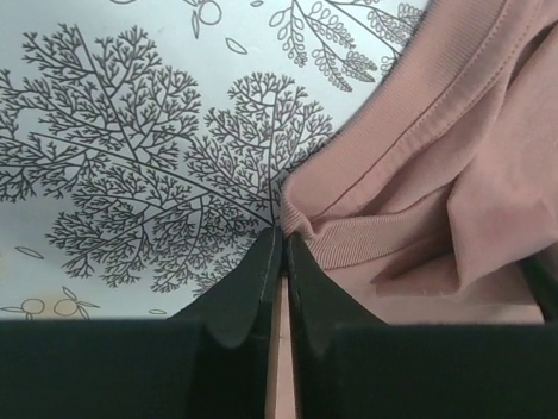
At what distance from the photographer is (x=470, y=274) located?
0.573 ft

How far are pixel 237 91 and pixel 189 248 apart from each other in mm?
52

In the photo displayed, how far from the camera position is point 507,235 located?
17.7 cm

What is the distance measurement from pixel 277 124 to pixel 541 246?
12.2 centimetres

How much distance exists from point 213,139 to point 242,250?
0.138 feet

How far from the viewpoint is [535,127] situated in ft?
0.557

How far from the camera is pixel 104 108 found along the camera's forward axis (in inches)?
4.56

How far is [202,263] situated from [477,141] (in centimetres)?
9.9

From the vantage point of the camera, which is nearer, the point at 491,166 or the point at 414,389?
the point at 414,389

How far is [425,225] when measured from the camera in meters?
0.173

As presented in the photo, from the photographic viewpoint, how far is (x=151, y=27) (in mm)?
109

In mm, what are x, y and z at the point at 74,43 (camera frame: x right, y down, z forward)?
(-47, -38, 105)

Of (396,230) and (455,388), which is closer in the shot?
(455,388)

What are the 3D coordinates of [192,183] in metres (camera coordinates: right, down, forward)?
(-0.025, -0.008, 0.136)

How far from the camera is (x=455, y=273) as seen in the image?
0.182 metres

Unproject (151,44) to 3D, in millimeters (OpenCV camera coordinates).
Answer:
(-31, -40, 111)

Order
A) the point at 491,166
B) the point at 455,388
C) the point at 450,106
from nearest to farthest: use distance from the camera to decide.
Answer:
the point at 455,388
the point at 450,106
the point at 491,166

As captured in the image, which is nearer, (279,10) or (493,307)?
(279,10)

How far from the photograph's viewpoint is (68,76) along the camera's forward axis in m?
0.109

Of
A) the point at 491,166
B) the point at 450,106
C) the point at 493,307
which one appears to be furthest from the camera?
the point at 493,307

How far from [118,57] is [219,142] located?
1.38 inches

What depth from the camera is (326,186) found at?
0.150 m
